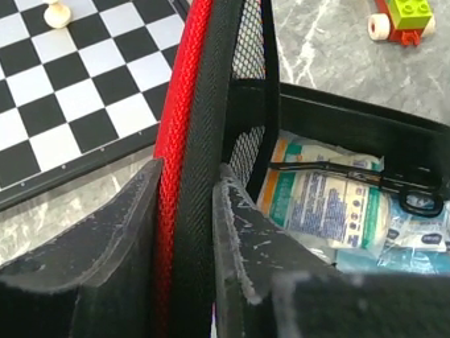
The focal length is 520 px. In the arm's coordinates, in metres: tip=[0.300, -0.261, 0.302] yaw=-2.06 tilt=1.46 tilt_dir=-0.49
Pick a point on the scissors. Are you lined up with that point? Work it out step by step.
Scissors: at (417, 190)
Spot straight below the gripper: (188, 173)
Gap right in the image ≈ 0.178 m
Gap up in the image ≈ 0.103 m, after correcting for the viewing angle (in raw pixels, the point is below the landing spot)
Image right, in the arm's axes = (cos(yaw), sin(yaw)) = (cos(-2.06), sin(-2.06)) = (-0.470, -0.883)
Image up, in the arm's axes = (-sin(yaw), cos(yaw)) = (0.883, -0.470)
Move = gap right × image right + gap up × image up = 0.178 × (-0.470, -0.883) + 0.103 × (0.883, -0.470) = (0.007, -0.206) m
Goal = tip + move = (0.300, -0.261) + (0.007, -0.206) = (0.307, -0.467) m
Length of the move = √(0.007² + (-0.206)²) = 0.206 m
Lined up (within 0.02 m)? 0.206 ≥ 0.02, so no
